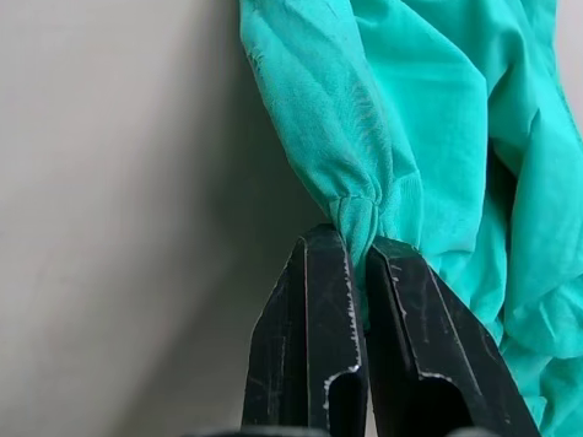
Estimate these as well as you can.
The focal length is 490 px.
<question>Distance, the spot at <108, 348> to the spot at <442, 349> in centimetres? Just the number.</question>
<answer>13.2</answer>
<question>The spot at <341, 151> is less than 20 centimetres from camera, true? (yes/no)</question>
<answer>Yes.</answer>
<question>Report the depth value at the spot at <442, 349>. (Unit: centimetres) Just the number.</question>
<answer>6.2</answer>
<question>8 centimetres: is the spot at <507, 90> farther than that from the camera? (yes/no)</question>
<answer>Yes.</answer>
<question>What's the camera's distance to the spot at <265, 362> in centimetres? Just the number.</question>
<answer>6.4</answer>
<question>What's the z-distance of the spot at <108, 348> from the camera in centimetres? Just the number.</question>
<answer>16.4</answer>
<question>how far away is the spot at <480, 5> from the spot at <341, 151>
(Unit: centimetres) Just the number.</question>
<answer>9.1</answer>
